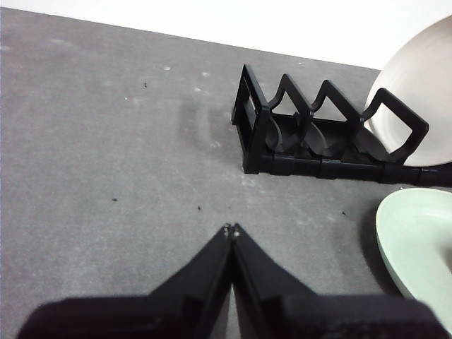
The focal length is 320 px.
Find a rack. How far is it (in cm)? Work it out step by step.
Location: (301, 144)
Edges: (231, 118), (427, 132)
Size in pixels = sqrt((427 - 231)^2 + (132 - 118)^2) = 196 px
True size: about 22.4 cm
Depth = focal length * true size / size in pixels = 320 * 22.4 / 196 = 36.6 cm
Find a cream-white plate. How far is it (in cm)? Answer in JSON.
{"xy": [413, 215], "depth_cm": 32.3}
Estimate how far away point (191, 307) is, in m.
0.061
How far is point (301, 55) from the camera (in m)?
0.746
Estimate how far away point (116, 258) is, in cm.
23.2
